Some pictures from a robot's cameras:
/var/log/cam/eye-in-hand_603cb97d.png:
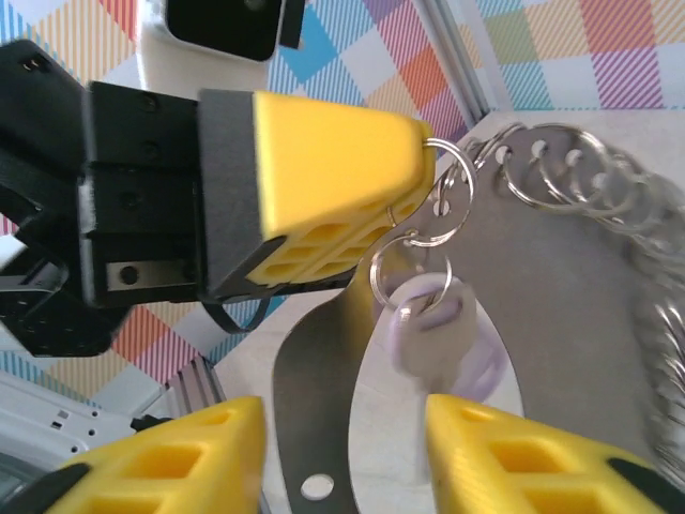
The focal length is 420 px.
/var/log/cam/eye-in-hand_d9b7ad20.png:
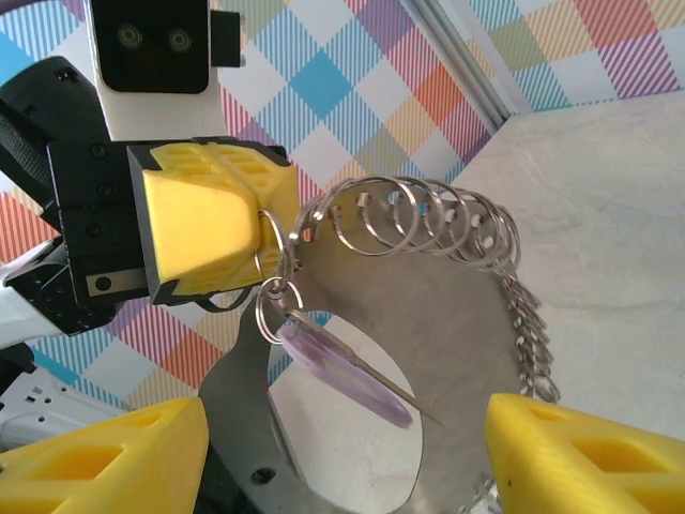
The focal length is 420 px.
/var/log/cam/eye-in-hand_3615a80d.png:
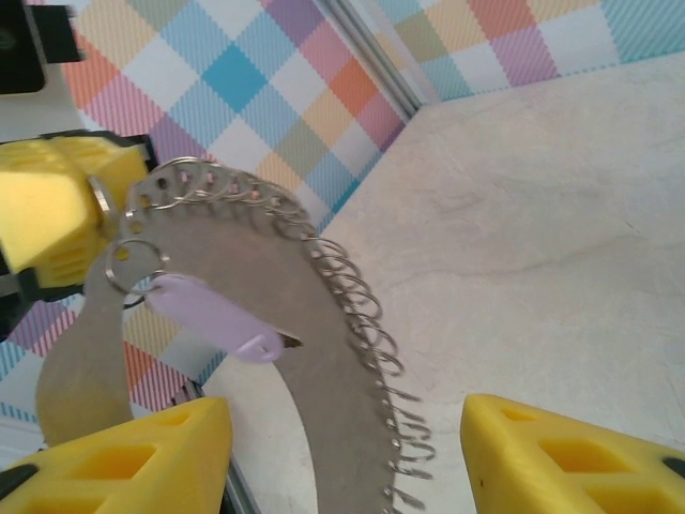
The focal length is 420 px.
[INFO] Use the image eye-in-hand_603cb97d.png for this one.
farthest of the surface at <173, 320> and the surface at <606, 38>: The surface at <173, 320>
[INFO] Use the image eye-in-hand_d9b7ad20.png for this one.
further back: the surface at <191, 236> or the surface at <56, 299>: The surface at <56, 299>
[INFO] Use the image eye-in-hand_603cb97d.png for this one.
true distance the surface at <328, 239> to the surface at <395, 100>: 30 in
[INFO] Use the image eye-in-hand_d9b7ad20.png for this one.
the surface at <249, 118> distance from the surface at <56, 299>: 20 in
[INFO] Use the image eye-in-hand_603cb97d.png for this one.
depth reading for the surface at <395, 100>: 31 in
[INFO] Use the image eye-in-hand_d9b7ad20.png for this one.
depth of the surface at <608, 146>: 22 in
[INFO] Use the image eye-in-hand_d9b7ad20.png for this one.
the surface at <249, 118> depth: 28 in
